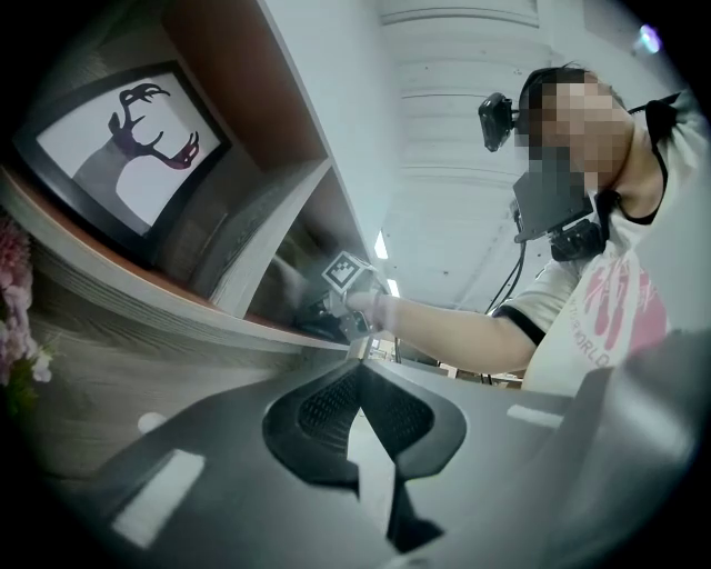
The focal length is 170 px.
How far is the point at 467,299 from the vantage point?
12.719 feet

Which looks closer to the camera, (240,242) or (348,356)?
(240,242)

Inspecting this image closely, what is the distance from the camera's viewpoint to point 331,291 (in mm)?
299

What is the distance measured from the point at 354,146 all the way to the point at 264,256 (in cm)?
57.8

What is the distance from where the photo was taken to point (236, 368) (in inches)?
9.50

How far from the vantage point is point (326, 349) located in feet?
1.26

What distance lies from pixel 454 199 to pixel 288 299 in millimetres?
2175

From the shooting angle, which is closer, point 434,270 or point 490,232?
point 490,232

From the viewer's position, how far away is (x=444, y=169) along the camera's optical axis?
58.20 inches

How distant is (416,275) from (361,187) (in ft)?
11.17

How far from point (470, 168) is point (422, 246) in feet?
5.06

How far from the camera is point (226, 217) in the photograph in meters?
0.18

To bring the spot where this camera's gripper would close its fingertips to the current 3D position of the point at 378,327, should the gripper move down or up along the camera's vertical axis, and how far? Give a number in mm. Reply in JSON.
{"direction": "down", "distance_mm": 38}

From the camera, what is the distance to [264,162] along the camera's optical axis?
199mm

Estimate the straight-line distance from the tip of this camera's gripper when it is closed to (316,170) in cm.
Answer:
19.5

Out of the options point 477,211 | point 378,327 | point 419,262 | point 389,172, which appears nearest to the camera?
point 378,327

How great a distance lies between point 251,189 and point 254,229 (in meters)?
0.11

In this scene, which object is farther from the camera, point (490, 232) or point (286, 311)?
point (490, 232)

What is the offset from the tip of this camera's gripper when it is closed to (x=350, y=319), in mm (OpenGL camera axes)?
(-22, -22, -187)

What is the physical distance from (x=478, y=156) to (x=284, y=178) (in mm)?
1932

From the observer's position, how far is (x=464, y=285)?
3.41m

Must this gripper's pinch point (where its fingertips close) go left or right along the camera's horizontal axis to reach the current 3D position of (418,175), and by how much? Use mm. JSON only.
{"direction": "right", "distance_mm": 669}

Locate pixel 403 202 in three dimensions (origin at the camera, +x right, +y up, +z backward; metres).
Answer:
(0.612, 1.006, -2.093)

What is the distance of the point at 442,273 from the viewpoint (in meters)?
3.34

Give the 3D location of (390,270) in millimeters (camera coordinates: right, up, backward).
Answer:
(771, 172, -3929)

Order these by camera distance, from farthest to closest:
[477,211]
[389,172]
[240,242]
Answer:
[477,211], [389,172], [240,242]

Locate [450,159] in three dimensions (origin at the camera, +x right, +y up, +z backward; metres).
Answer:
(0.931, 1.195, -1.355)
